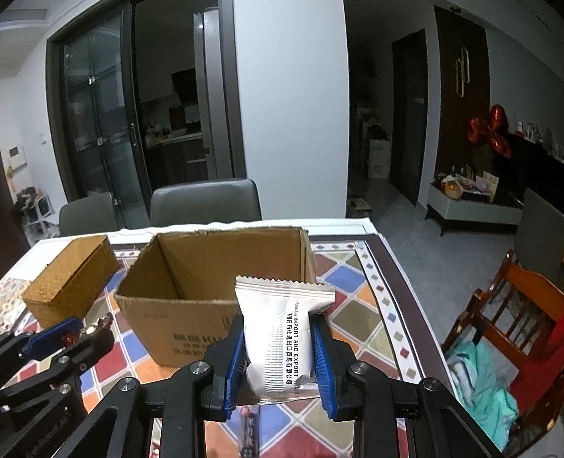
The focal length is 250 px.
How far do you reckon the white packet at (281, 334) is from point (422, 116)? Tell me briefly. About 291.4 cm.
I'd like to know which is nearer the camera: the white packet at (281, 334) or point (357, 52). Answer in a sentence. The white packet at (281, 334) is the nearer one.
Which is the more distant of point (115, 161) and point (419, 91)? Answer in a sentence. Point (419, 91) is more distant.
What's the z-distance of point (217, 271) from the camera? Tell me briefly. Roughly 38.1 cm.
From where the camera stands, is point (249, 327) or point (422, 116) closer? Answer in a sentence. Point (249, 327) is closer to the camera.
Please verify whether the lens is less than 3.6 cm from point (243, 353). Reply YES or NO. NO
